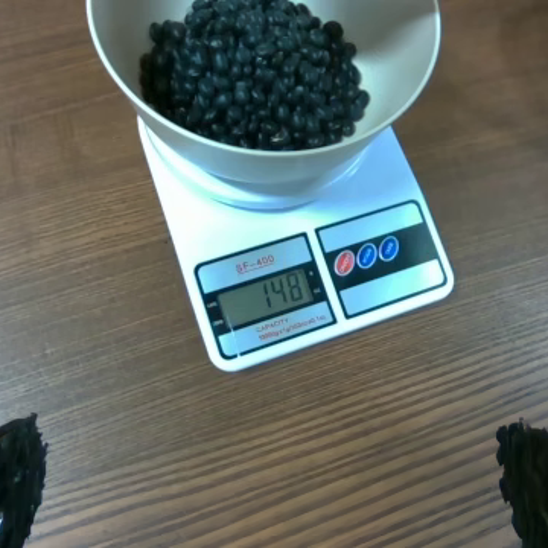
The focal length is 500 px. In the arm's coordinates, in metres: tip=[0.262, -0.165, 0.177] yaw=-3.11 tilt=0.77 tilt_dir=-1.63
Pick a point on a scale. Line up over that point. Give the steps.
Scale: at (311, 259)
Where the gripper would land: (251, 438)
Gap right in the image ≈ 0.031 m
Gap up in the image ≈ 0.099 m
Image right, in the arm's axes = (cos(yaw), sin(yaw)) = (cos(-3.11), sin(-3.11)) = (-1.000, -0.032)
Image up, in the arm's axes = (-sin(yaw), cos(yaw)) = (0.032, -1.000)
Move = gap right × image right + gap up × image up = 0.031 × (-1.000, -0.032) + 0.099 × (0.032, -1.000) = (-0.028, -0.100) m
Target = tip + move = (0.262, -0.165) + (-0.028, -0.100) = (0.234, -0.265) m
Distance to move = √((-0.028)² + (-0.100)²) = 0.104 m
Lined up already (within 0.02 m)? 0.104 ≥ 0.02, so no
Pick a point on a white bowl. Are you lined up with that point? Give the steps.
White bowl: at (393, 28)
Where the gripper would land: (251, 438)
Gap right in the image ≈ 0.071 m
Gap up in the image ≈ 0.219 m
Image right, in the arm's axes = (cos(yaw), sin(yaw)) = (cos(-3.11), sin(-3.11)) = (-1.000, -0.032)
Image up, in the arm's axes = (-sin(yaw), cos(yaw)) = (0.032, -1.000)
Move = gap right × image right + gap up × image up = 0.071 × (-1.000, -0.032) + 0.219 × (0.032, -1.000) = (-0.064, -0.221) m
Target = tip + move = (0.262, -0.165) + (-0.064, -0.221) = (0.198, -0.386) m
Distance to move = √((-0.064)² + (-0.221)²) = 0.230 m
Lined up (within 0.02 m)? 0.230 ≥ 0.02, so no
